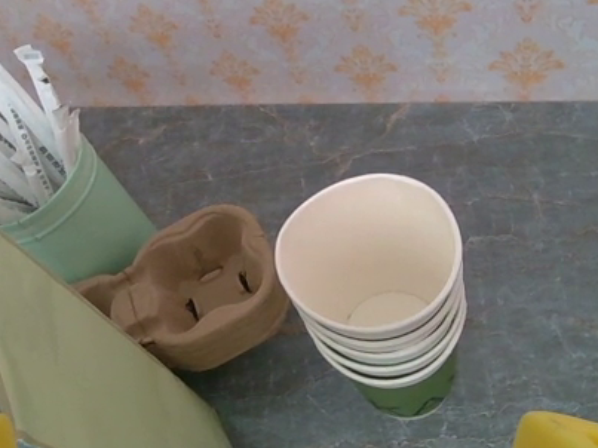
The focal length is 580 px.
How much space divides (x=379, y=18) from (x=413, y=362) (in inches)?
13.05

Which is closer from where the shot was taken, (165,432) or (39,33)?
(165,432)

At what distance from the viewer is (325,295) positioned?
341 millimetres

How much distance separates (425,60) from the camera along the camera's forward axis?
535 millimetres

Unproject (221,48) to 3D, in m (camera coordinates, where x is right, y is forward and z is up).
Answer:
(-0.080, 0.592, 0.181)

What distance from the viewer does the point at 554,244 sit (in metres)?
0.447

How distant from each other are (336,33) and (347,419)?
1.107ft

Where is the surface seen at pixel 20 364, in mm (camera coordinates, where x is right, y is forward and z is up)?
(-100, 200, -50)

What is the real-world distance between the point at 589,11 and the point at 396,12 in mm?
147

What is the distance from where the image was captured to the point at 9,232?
0.393 meters

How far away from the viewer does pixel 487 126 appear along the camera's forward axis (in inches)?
20.82

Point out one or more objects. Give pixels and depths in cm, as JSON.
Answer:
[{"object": "bag", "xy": [100, 390], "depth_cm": 25.1}]

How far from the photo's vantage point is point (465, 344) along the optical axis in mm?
420

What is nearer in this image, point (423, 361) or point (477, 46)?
point (423, 361)

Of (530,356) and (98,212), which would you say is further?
(98,212)

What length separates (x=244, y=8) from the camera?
54.2cm

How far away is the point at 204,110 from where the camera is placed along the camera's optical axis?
0.649 m

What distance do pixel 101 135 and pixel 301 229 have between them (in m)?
0.454
